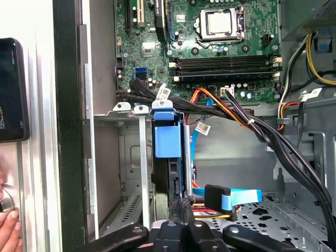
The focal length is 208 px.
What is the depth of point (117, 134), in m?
0.32
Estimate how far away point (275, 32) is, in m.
0.31
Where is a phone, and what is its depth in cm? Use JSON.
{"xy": [10, 89], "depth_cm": 33.2}
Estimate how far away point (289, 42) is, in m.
0.32
